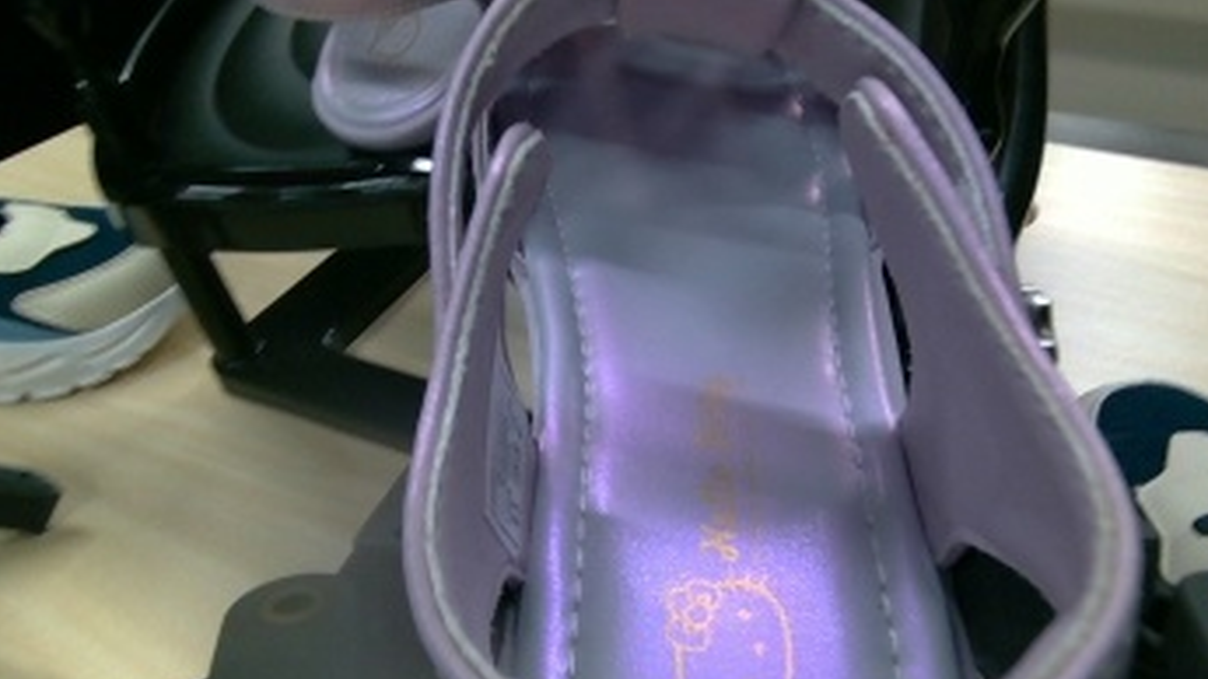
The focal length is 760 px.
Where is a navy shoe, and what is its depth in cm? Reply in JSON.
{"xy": [47, 302], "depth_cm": 29.2}
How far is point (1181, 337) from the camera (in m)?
0.313
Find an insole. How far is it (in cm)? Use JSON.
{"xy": [737, 631], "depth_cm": 8.6}
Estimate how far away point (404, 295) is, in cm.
34.7
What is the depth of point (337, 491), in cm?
27.1
